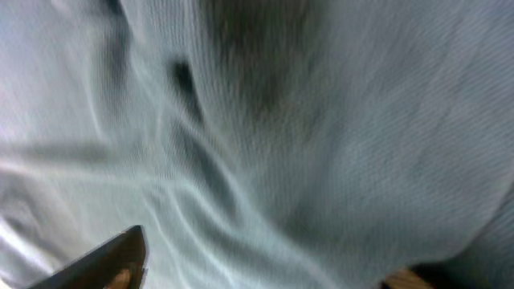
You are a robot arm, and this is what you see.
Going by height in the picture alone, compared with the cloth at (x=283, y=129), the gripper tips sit lower.
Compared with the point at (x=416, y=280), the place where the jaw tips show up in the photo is higher.
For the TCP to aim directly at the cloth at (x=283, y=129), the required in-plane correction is 1.1 cm to the right and 3.4 cm up.
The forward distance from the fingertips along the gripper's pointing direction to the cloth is 2.3 cm.
